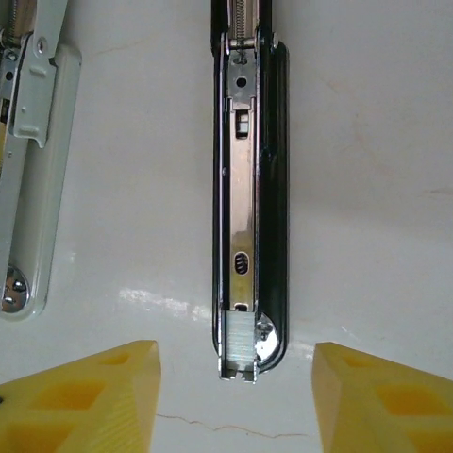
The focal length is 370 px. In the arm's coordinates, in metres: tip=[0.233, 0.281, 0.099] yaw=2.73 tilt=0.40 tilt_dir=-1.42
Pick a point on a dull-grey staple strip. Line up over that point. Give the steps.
Dull-grey staple strip: pixel (237, 342)
Where the gripper would land: (271, 283)
Gap right in the picture ~ -0.012 m
Gap up in the picture ~ -0.023 m
Picture right, in the arm's axes = (cos(yaw), sin(yaw)) = (cos(2.73), sin(2.73)) = (-0.916, 0.400)
Picture up, in the arm's axes = (-sin(yaw), cos(yaw)) = (-0.400, -0.916)
Move = gap right * picture right + gap up * picture up = -0.012 * (-0.916, 0.400) + (-0.023) * (-0.400, -0.916) = (0.020, 0.016) m
Target = tip + move = (0.233, 0.281) + (0.020, 0.016) = (0.253, 0.297) m
Distance to move = sqrt(0.020**2 + 0.016**2) = 0.026 m
Lined up to begin with (within 0.02 m)? 0.026 >= 0.02, so no
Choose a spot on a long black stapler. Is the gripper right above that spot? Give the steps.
Long black stapler: pixel (250, 189)
Where the gripper would land: (271, 283)
Gap right in the picture ~ -0.007 m
Gap up in the picture ~ 0.042 m
Picture right, in the arm's axes = (cos(yaw), sin(yaw)) = (cos(2.73), sin(2.73)) = (-0.916, 0.400)
Picture up, in the arm's axes = (-sin(yaw), cos(yaw)) = (-0.400, -0.916)
Move = gap right * picture right + gap up * picture up = -0.007 * (-0.916, 0.400) + 0.042 * (-0.400, -0.916) = (-0.010, -0.041) m
Target = tip + move = (0.233, 0.281) + (-0.010, -0.041) = (0.223, 0.240) m
Distance to move = sqrt((-0.010)**2 + (-0.041)**2) = 0.042 m
Lined up (within 0.02 m)? 0.042 >= 0.02, so no
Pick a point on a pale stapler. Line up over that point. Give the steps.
Pale stapler: pixel (54, 189)
Where the gripper would land: (271, 283)
Gap right in the picture ~ -0.118 m
Gap up in the picture ~ 0.040 m
Picture right, in the arm's axes = (cos(yaw), sin(yaw)) = (cos(2.73), sin(2.73)) = (-0.916, 0.400)
Picture up, in the arm's axes = (-sin(yaw), cos(yaw)) = (-0.400, -0.916)
Move = gap right * picture right + gap up * picture up = -0.118 * (-0.916, 0.400) + 0.040 * (-0.400, -0.916) = (0.092, -0.084) m
Target = tip + move = (0.233, 0.281) + (0.092, -0.084) = (0.325, 0.197) m
Distance to move = sqrt(0.092**2 + (-0.084)**2) = 0.125 m
Lined up to begin with (within 0.02 m)? 0.125 >= 0.02, so no
